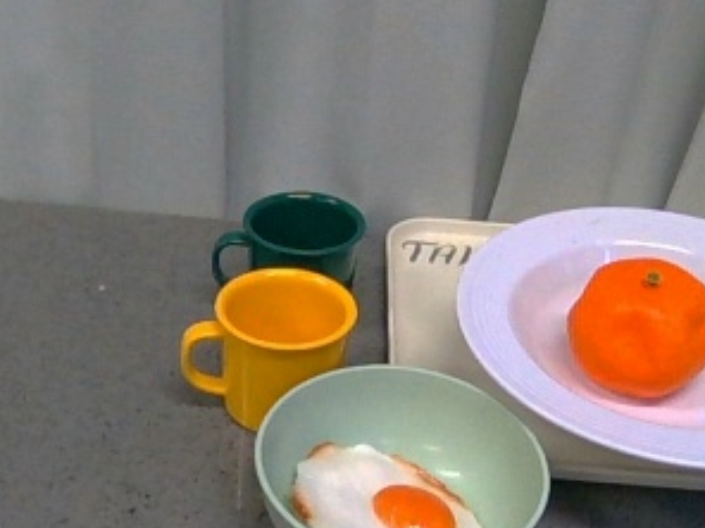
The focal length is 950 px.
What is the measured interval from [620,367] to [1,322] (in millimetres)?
386

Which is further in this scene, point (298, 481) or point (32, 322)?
point (32, 322)

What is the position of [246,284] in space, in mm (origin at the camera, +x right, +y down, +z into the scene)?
(-61, 12, 541)

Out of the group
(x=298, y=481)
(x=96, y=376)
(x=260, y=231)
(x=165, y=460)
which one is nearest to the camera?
(x=298, y=481)

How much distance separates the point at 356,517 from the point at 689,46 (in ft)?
1.39

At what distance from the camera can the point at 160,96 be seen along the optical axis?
2.292 feet

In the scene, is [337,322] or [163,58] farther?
[163,58]

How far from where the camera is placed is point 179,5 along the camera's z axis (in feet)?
2.18

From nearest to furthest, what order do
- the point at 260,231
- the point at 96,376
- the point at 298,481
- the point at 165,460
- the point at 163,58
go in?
the point at 298,481 → the point at 165,460 → the point at 96,376 → the point at 260,231 → the point at 163,58

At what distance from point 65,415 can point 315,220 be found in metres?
0.21

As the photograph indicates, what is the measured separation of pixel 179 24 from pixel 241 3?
4.6 cm

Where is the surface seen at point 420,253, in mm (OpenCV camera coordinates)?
(50, -7, 716)

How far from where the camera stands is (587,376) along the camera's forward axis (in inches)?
19.62

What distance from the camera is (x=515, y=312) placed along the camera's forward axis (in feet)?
1.64

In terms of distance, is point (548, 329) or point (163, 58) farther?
point (163, 58)

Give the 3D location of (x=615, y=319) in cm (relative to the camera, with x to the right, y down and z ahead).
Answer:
(13.0, 2.9, 48.1)

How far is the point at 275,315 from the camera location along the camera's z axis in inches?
21.61

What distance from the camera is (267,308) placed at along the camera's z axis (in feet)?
1.79

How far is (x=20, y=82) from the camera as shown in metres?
0.70

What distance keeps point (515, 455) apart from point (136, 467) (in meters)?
0.20

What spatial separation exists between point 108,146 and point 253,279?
0.24m

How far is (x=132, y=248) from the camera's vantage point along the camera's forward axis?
27.79 inches

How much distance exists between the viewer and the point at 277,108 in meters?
0.70
